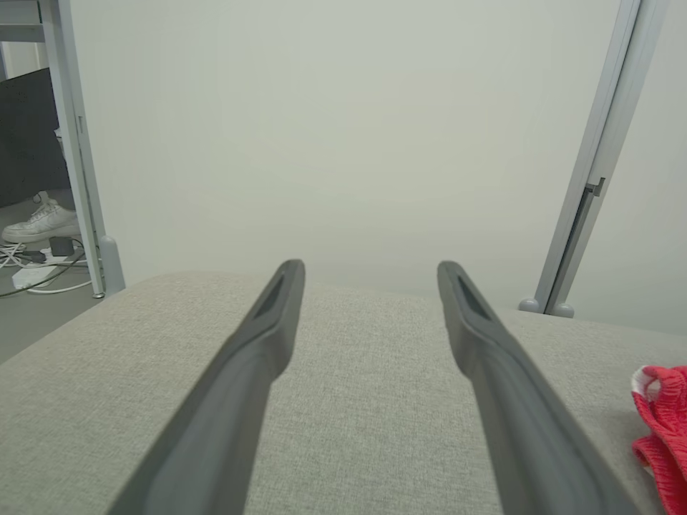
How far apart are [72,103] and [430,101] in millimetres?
794

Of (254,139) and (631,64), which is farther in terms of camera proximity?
(254,139)

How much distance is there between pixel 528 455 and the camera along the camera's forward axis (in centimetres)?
5.5

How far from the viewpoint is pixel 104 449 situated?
0.249m

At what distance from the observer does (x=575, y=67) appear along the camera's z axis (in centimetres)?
53.5

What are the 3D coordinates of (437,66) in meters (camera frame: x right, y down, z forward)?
(0.163, -0.332, 0.589)

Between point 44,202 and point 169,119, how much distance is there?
1211 millimetres

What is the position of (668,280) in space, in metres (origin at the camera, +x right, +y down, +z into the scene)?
(0.649, 0.048, 0.631)

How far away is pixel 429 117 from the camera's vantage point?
24.59 inches

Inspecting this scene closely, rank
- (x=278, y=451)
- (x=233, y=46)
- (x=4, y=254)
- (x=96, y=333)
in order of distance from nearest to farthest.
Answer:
1. (x=278, y=451)
2. (x=96, y=333)
3. (x=233, y=46)
4. (x=4, y=254)

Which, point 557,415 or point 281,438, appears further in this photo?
point 281,438

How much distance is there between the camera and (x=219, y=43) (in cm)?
66.4

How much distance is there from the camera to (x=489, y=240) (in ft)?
2.257

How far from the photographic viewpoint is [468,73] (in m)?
0.580

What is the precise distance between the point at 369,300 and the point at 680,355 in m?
0.357

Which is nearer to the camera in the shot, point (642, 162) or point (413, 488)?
point (413, 488)

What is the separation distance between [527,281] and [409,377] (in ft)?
1.684

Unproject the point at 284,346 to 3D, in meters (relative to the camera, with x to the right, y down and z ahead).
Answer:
(-0.013, 0.020, 0.083)

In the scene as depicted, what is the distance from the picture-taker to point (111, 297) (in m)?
0.473

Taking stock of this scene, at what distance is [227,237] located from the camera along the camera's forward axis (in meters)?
0.835

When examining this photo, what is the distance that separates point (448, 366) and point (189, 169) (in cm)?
69.3

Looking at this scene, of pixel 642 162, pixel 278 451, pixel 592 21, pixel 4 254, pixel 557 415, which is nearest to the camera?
pixel 557 415

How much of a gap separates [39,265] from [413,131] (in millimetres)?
1417
